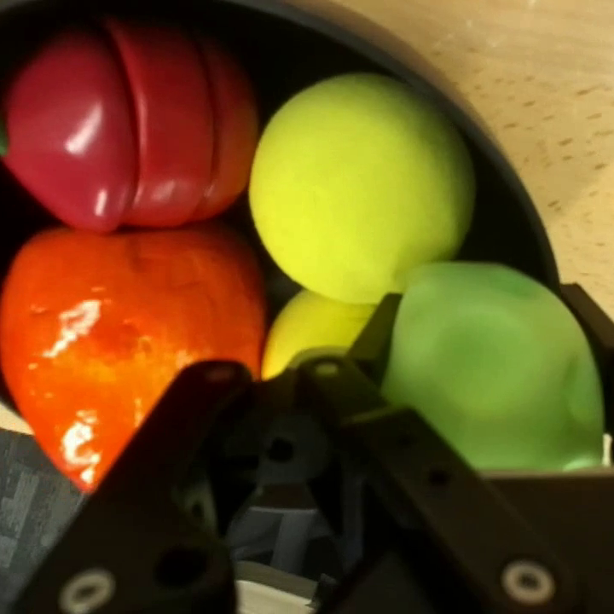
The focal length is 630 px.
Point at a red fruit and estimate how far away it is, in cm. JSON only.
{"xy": [128, 305], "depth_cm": 15.5}
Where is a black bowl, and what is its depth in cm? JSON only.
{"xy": [291, 39], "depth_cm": 16.4}
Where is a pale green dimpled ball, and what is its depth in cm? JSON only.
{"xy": [362, 176], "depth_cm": 14.6}
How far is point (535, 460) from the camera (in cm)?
12.3
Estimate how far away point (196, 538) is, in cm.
8.0
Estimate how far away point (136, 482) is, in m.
0.090
